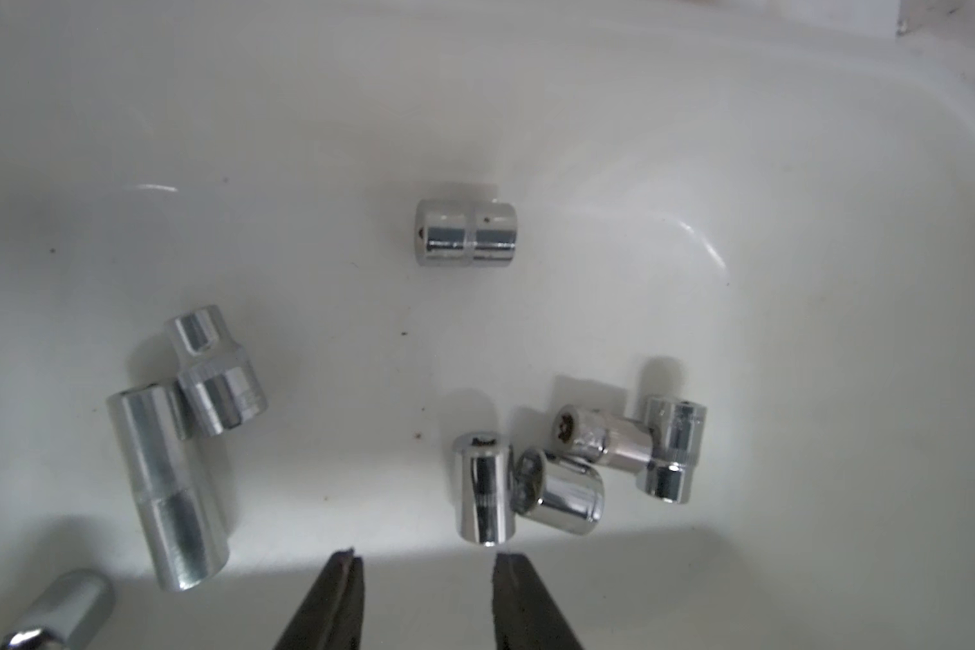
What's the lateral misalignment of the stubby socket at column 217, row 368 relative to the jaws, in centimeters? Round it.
5 cm to the left
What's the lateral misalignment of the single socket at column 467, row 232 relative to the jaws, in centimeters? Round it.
1 cm to the right
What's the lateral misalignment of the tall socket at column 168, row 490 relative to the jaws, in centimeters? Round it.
6 cm to the left
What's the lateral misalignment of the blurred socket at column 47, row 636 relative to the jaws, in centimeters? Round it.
9 cm to the left
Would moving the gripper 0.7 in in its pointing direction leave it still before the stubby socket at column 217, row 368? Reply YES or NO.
YES
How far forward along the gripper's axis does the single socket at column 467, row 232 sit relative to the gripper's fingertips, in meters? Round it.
0.06 m
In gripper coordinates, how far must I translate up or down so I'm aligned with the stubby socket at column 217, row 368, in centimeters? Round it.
3 cm up
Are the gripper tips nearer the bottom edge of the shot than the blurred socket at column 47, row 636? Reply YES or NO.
NO
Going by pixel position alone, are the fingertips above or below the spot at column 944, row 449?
below
